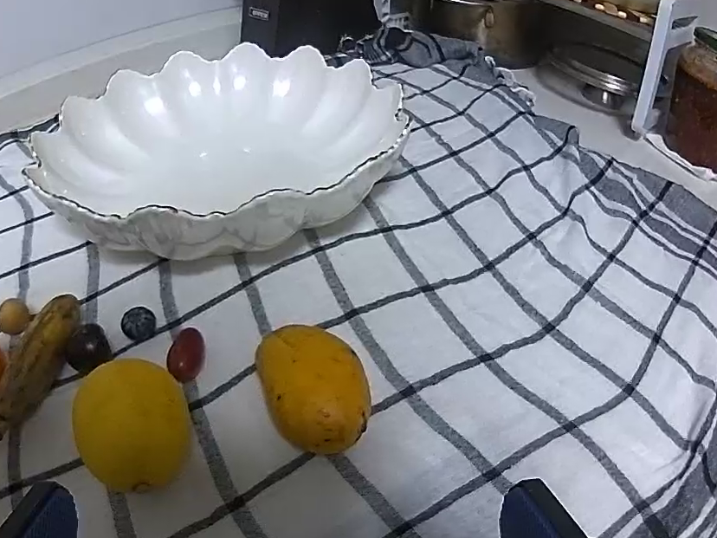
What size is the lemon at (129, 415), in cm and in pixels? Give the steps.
Real span ≈ 5.9 cm
Opposite edges: (118, 358), (144, 490)
Apparent span = √((144 − 118)² + (490 − 358)²) = 135 px
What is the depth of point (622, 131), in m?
0.48
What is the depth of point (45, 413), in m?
0.27
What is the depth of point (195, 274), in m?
0.34
